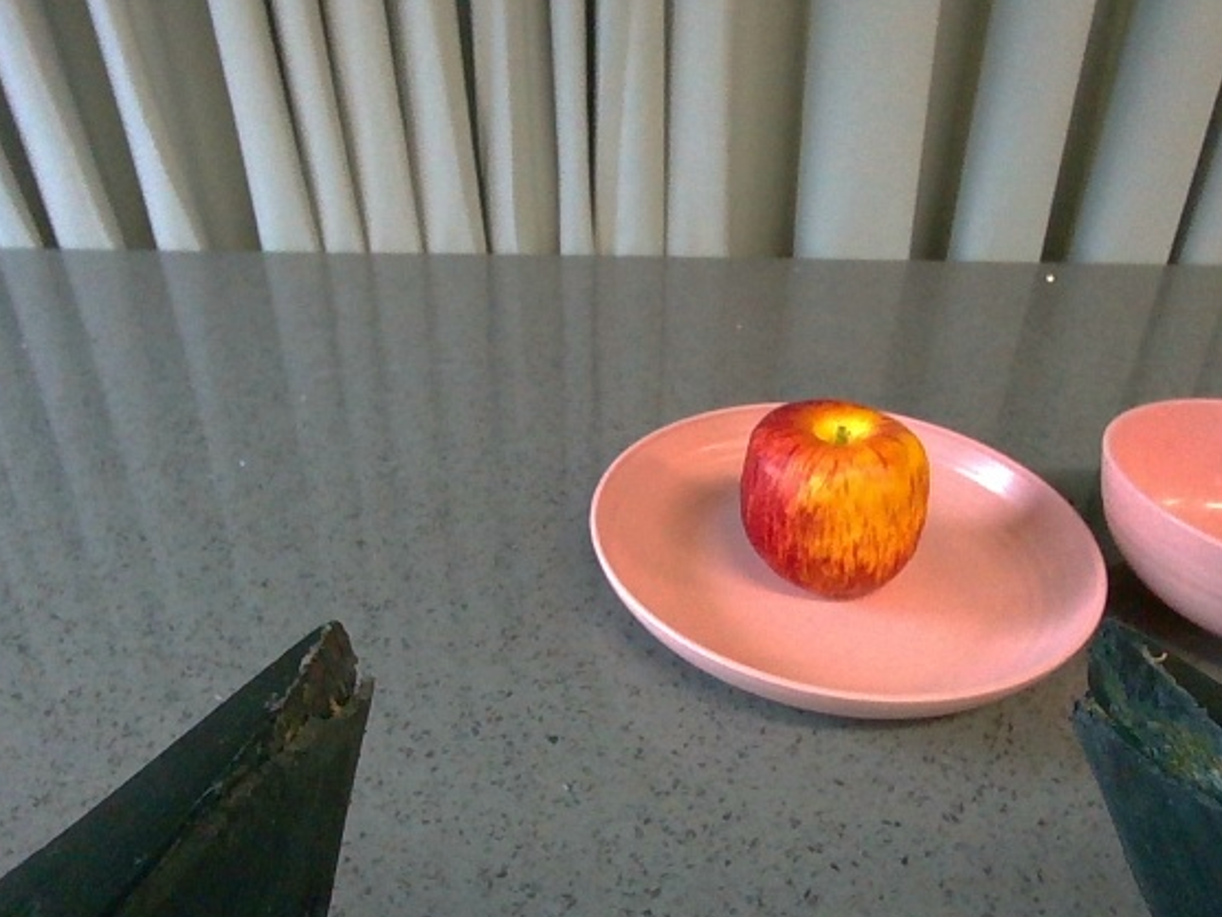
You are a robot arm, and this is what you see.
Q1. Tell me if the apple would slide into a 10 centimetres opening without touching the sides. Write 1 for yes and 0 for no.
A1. 1

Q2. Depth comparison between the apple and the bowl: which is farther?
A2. The bowl.

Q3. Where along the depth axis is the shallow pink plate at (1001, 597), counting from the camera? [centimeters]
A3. About 33.6 centimetres.

